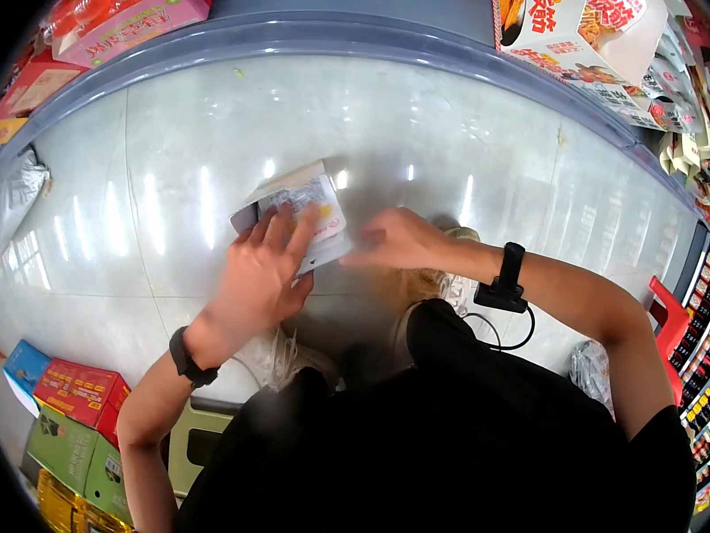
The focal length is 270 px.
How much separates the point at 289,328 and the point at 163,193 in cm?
33.7

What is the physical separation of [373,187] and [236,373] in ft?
1.673

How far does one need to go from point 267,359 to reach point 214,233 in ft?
0.733

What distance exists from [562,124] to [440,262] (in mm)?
450

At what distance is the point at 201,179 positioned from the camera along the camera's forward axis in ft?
1.169

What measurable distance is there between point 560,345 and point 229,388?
1.031 meters

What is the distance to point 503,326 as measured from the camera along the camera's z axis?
596 millimetres

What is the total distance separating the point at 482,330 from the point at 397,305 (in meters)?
0.373

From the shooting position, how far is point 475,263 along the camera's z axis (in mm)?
262

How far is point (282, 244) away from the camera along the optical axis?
0.259 metres

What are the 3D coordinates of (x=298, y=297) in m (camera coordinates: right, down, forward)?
(-0.061, 0.033, 0.293)

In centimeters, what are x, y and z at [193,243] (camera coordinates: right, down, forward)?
(-27.1, -3.7, 39.8)

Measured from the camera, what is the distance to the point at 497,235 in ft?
1.532

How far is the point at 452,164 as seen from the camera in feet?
1.317

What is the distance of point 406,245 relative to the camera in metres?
0.300

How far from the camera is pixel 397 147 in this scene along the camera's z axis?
0.379m

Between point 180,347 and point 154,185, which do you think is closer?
point 180,347

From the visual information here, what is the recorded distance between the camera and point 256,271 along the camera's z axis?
245 mm

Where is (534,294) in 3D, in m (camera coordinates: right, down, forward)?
(0.185, 0.029, 0.238)

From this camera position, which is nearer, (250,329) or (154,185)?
(250,329)
